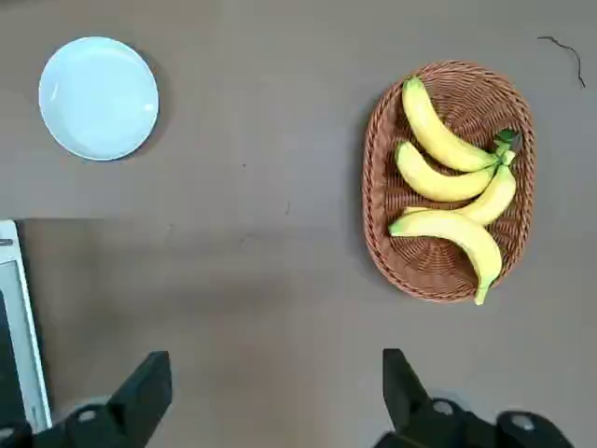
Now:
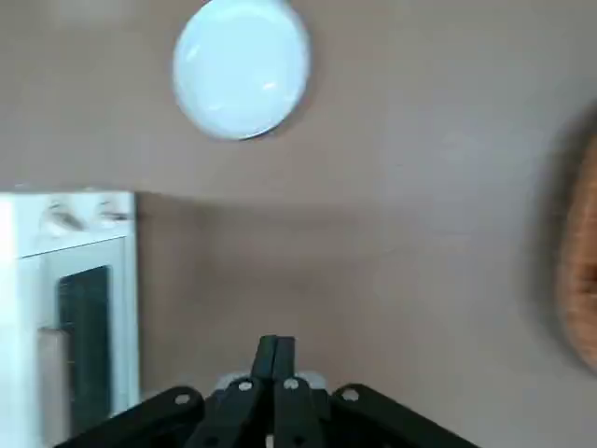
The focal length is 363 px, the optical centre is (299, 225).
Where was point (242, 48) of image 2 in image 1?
[100, 85]
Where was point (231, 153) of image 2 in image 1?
[105, 174]
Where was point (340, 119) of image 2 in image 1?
[193, 137]
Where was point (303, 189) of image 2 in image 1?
[172, 196]
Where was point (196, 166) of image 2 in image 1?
[73, 190]
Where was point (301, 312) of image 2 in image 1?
[188, 297]
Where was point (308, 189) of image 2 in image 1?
[176, 195]
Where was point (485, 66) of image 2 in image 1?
[292, 88]
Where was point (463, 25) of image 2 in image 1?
[271, 59]
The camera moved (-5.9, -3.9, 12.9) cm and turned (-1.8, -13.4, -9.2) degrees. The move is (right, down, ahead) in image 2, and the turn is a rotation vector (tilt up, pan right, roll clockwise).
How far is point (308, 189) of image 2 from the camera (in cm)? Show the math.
Same point in image 1: (176, 195)
Lens distortion: small
Corrected for the turn = (176, 195) rotated by (1.8, 13.4, 9.2) degrees = (271, 173)
Disparity in x = 271 - 308 = -37 px
Pixels from centre = 271 - 299 = -28 px
Depth = (focal length * move right - pixels from centre * move ahead) / disparity = (363 * (-5.9) - (-28) * 12.9) / (-37) = (-2141.7 - (-361.2)) / (-37) = -1780.5 / (-37) = 48.1 cm
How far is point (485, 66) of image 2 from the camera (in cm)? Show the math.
Same point in image 1: (292, 88)
Lens distortion: small
Corrected for the turn = (292, 88) rotated by (1.8, 13.4, 9.2) degrees = (402, 78)
Disparity in x = 402 - 485 = -83 px
Pixels from centre = 402 - 299 = 103 px
Depth = (focal length * move right - pixels from centre * move ahead) / disparity = (363 * (-5.9) - 103 * 12.9) / (-83) = (-2141.7 - 1328.7) / (-83) = -3470.4 / (-83) = 41.8 cm
